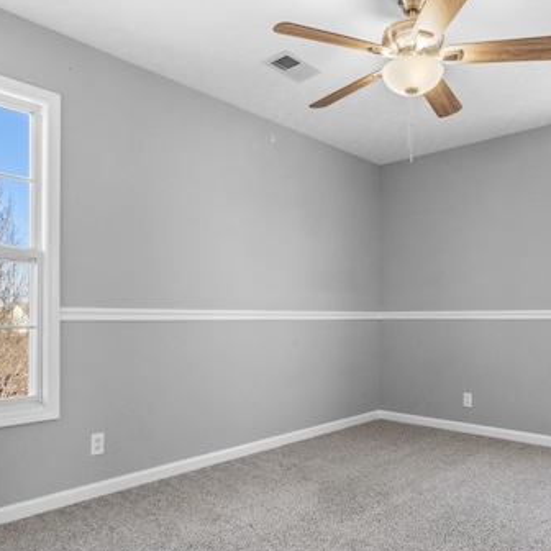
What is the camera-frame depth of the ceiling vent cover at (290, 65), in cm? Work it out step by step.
Edge pixels: (267, 63), (319, 71)
Real size across the view ≈ 31.1 cm
Apparent size = sqrt((319 - 267)^2 + (71 - 63)^2) = 53 px
Focal length ≈ 510 px
Depth = focal length * real size / apparent size = 510 * 31.1 / 53 = 299.3 cm
